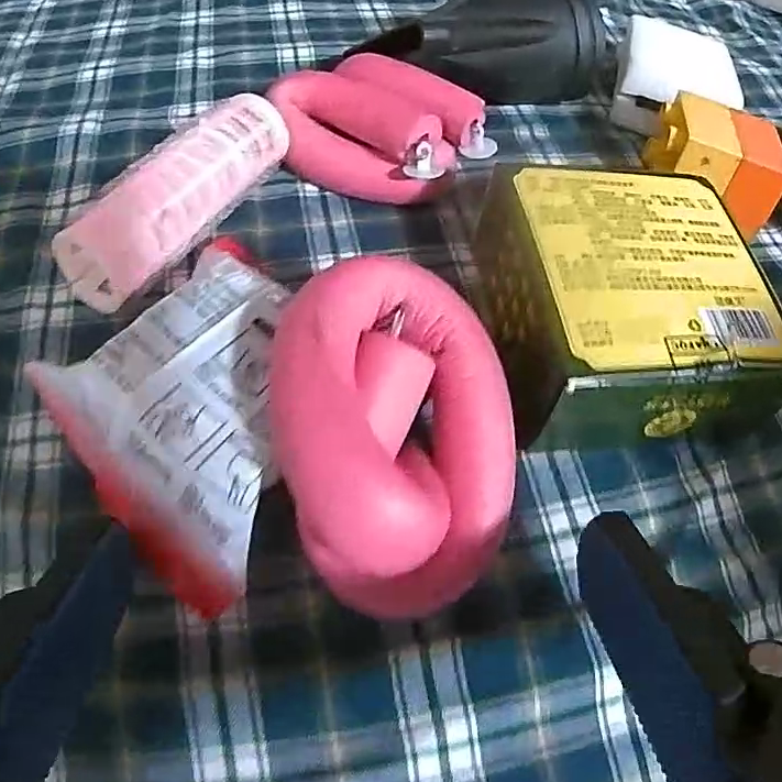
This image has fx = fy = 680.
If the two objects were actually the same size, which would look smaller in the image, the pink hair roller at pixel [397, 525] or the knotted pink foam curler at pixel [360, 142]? The knotted pink foam curler
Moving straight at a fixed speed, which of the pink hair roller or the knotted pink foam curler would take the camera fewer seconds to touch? The pink hair roller
